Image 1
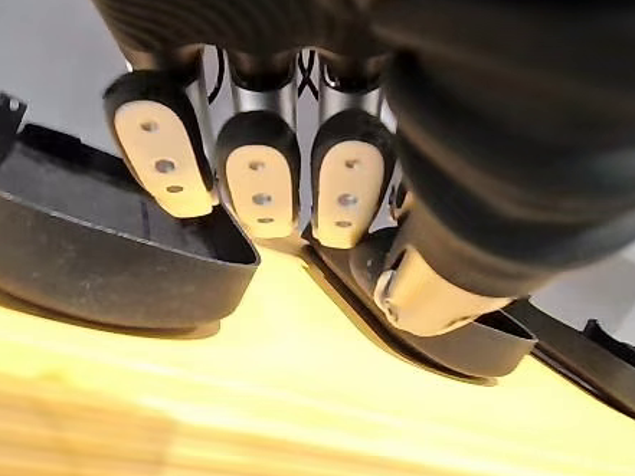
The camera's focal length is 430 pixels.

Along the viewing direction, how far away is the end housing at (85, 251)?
5.9 inches
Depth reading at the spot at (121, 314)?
6.4 inches
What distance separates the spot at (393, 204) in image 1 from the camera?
4.5 inches
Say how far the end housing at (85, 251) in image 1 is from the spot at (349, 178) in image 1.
4.1 inches
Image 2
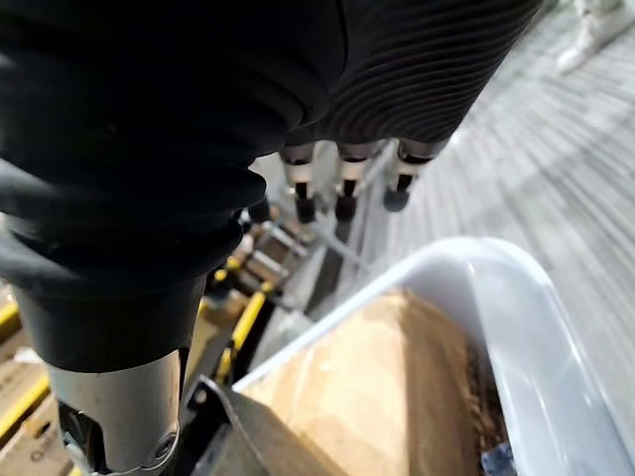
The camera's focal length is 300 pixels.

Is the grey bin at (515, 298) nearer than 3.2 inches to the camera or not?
nope
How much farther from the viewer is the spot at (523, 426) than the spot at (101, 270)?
1.2 inches
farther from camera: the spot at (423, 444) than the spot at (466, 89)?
yep
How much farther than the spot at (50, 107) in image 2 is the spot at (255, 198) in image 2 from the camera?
0.9 inches
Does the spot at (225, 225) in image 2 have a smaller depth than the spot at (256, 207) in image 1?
yep
